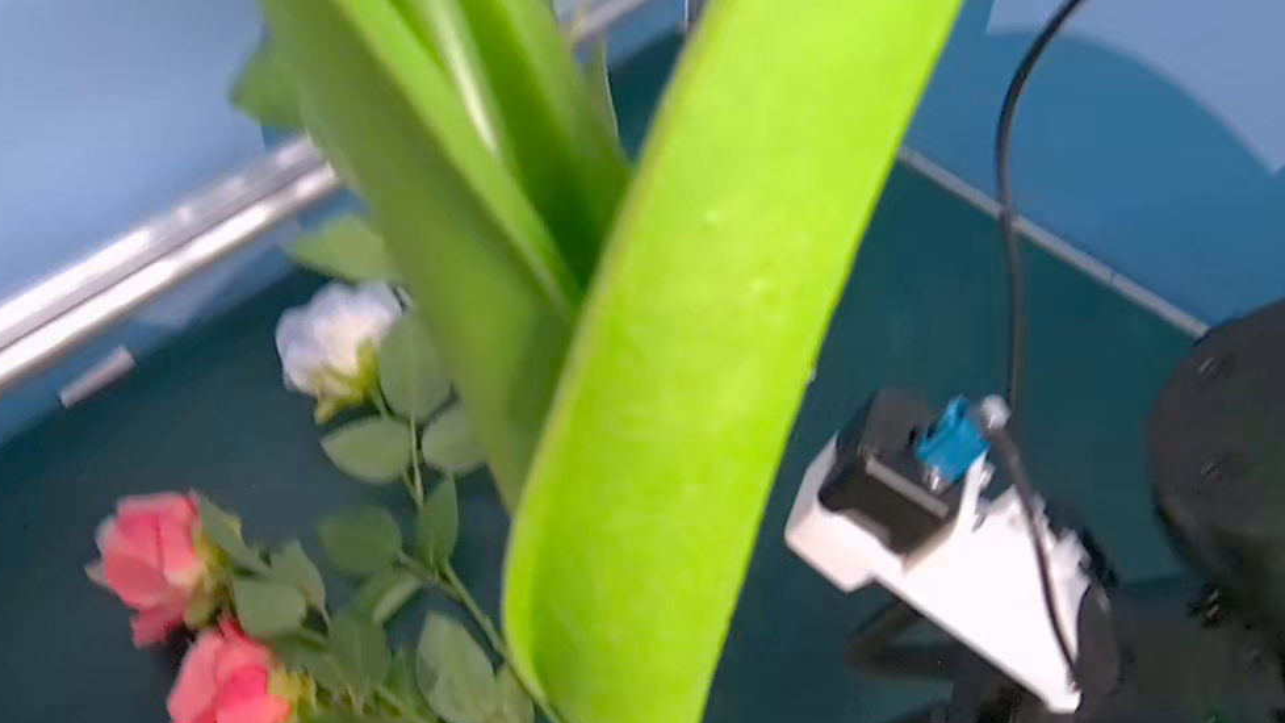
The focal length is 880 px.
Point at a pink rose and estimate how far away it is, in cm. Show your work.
Location: (154, 568)
Endpoints: (111, 590), (198, 531)
Size in the image = sqrt((198 - 111)^2 + (590 - 531)^2) = 105 px
Actual size: about 4.8 cm
Depth = focal length * actual size / size in the image = 880 * 4.8 / 105 = 40.2 cm
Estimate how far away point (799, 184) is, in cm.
6.0
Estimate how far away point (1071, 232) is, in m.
0.642
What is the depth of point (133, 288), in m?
0.530
